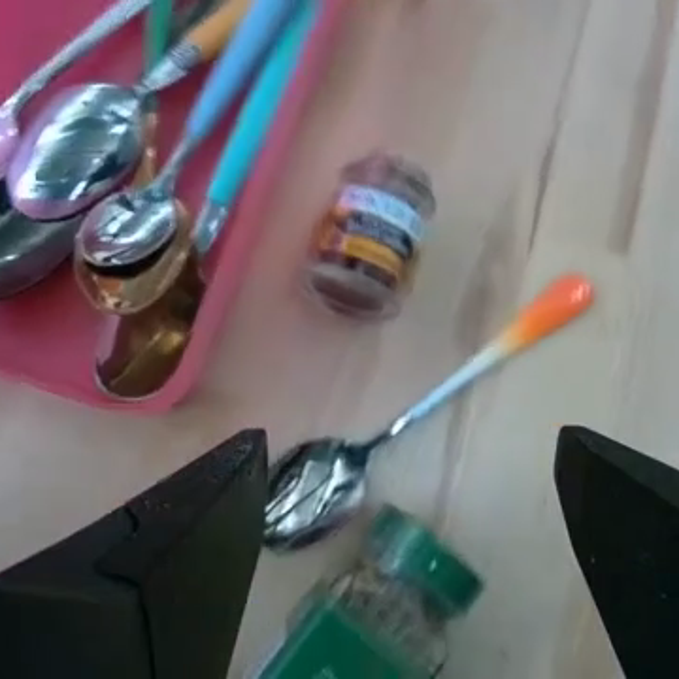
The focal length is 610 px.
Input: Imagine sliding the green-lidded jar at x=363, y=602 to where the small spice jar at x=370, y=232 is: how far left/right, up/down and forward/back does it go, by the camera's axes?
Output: 3 mm to the right, 117 mm up, 28 mm forward
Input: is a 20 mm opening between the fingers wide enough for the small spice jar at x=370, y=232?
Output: No
